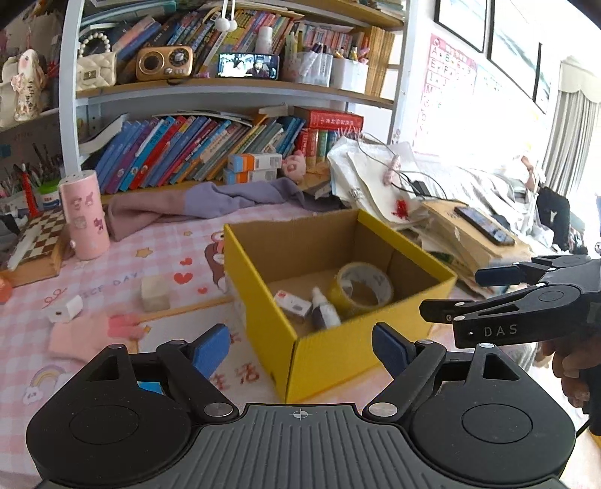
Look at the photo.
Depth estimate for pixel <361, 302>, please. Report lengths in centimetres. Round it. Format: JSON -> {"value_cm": 43}
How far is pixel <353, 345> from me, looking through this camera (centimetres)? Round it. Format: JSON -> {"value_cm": 26}
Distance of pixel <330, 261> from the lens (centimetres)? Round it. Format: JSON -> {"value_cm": 49}
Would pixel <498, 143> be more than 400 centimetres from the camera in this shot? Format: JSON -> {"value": false}
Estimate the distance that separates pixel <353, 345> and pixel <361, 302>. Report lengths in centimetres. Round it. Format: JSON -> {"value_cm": 18}
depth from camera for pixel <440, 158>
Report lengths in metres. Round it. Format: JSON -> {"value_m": 1.34}
